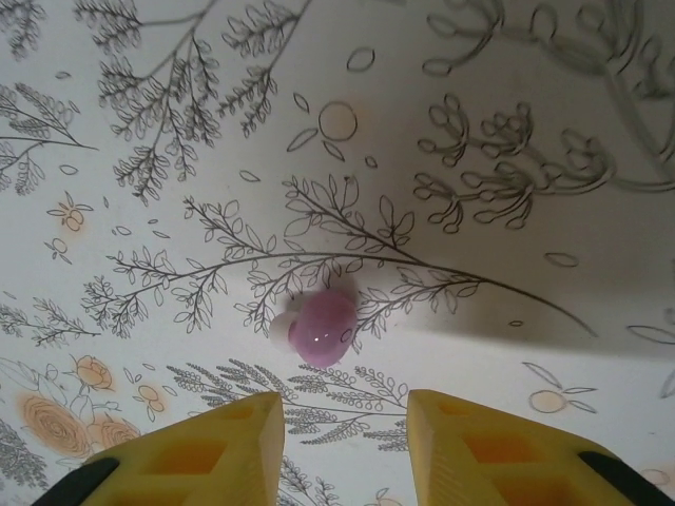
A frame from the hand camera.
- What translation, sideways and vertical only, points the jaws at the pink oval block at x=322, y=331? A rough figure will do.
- 1 centimeter to the left / 1 centimeter up
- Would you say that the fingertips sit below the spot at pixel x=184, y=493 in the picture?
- no
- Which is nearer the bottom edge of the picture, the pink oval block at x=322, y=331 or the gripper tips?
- the gripper tips
